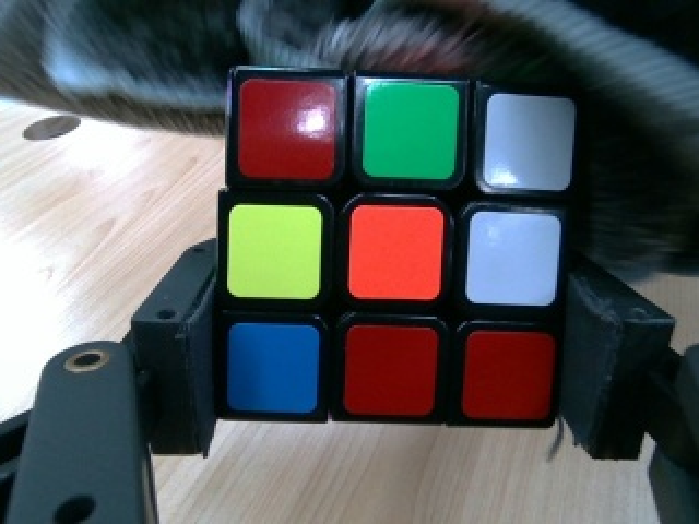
how far between the spot at pixel [483, 304] and the puzzle cube at [394, 245]
Use millimeters.
19mm.
What's the range from the camera to the puzzle cube at [394, 245] (millimeters)?
84mm.
From the camera, how far is the spot at pixel [234, 97] (millimeters)?
79mm.
Find the distance between the spot at pixel [496, 171] and the camera. Use millimeters.
84mm.
The spot at pixel [215, 483] vs the spot at pixel [483, 304]: is the first one nearer the camera? Return a boolean.
False
Between the spot at pixel [31, 241] and the spot at pixel [418, 370], which is at greater depth?
The spot at pixel [31, 241].
I'm wondering how far the spot at pixel [389, 210] is from the spot at pixel [215, 483]. Use millimeters.
141mm.
